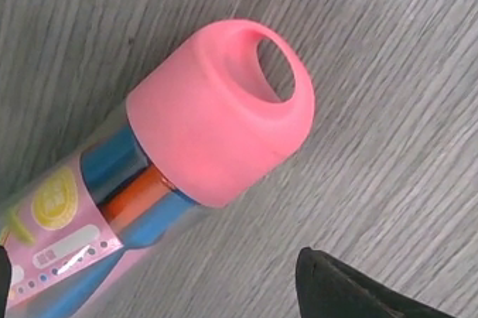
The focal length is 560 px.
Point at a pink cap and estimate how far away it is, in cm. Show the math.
Location: (208, 119)
Opposite edges: (157, 165), (293, 52)
Apparent size = sqrt((293 - 157)^2 + (165 - 52)^2) = 177 px
Actual size ≈ 4.5 cm
Depth = focal length * actual size / apparent size = 560 * 4.5 / 177 = 14.2 cm
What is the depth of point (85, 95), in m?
0.18
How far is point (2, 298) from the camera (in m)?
0.14
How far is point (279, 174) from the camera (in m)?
0.18
